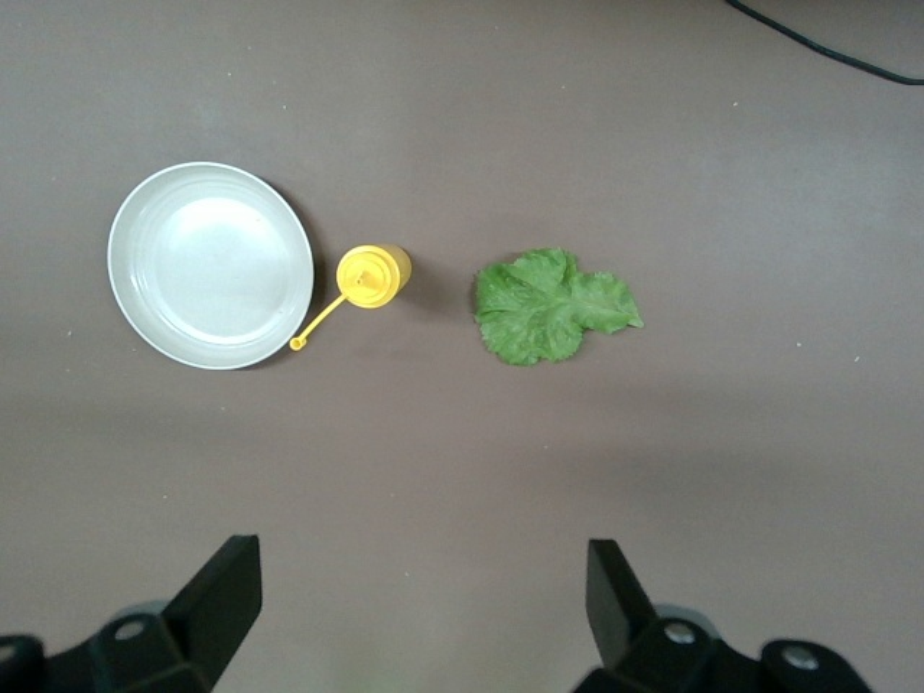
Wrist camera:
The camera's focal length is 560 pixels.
1. the leaf how wide
I'd estimate 5.7 inches.
2. camera to the leaf distance pls
The leaf sits about 21.9 inches away.
